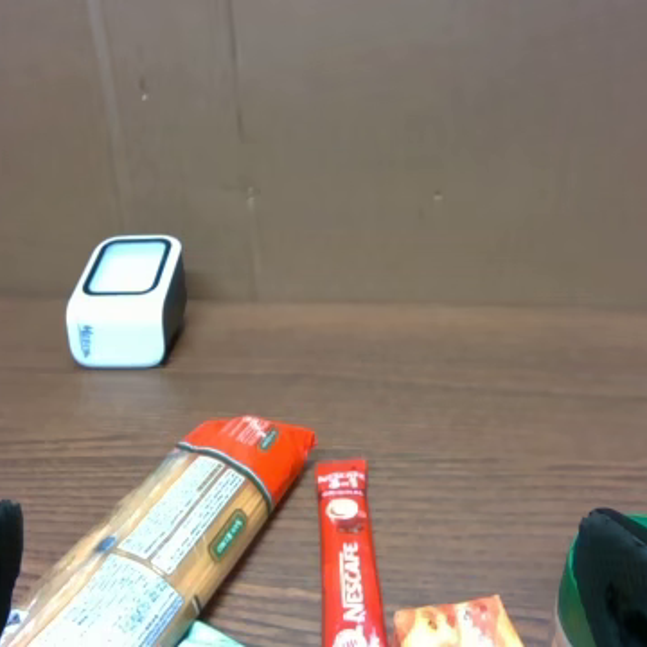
the white barcode scanner or the red Nescafe stick farther away: The white barcode scanner
the white barcode scanner aperture needed: 11 cm
direct distance the red Nescafe stick at x=353, y=604–the long pasta packet at x=126, y=590: 11 cm
the long pasta packet at x=126, y=590 depth (from camera): 26 cm
